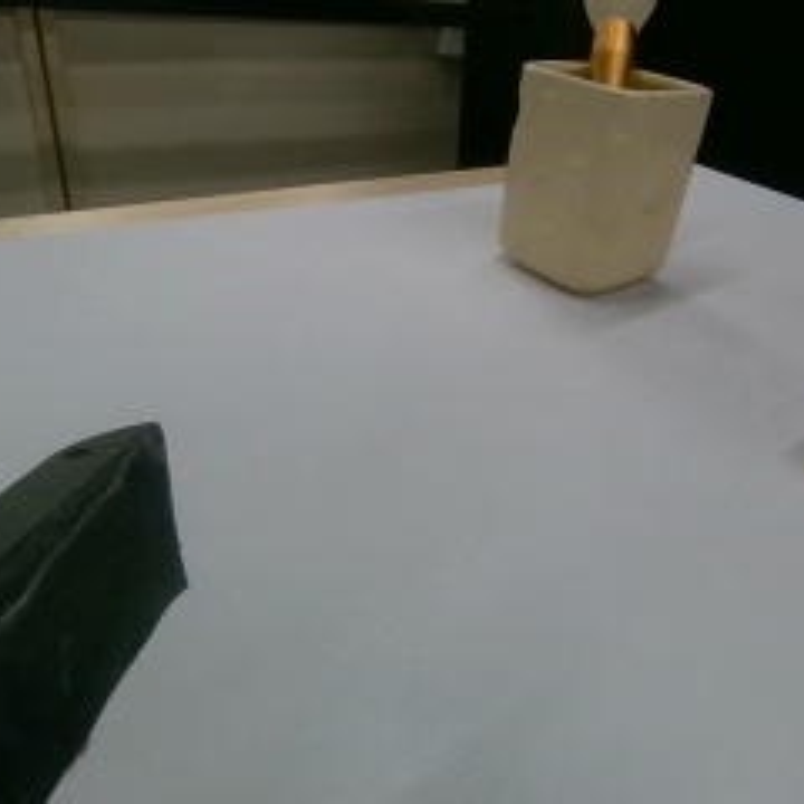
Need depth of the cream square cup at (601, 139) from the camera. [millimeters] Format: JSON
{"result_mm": 356}
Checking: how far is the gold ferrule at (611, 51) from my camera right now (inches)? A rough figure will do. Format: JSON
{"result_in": 15}
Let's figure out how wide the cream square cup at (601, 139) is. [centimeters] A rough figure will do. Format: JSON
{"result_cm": 10}
